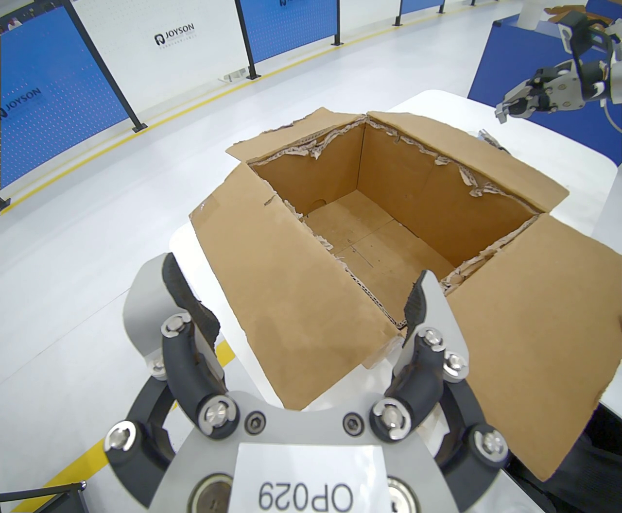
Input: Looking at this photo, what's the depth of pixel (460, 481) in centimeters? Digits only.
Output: 7
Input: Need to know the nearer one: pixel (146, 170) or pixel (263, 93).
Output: pixel (146, 170)
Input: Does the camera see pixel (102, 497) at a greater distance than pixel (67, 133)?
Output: No.
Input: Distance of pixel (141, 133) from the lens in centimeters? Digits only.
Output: 215
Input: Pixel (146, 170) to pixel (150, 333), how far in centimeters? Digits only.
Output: 217
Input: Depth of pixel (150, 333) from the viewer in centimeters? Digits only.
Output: 9
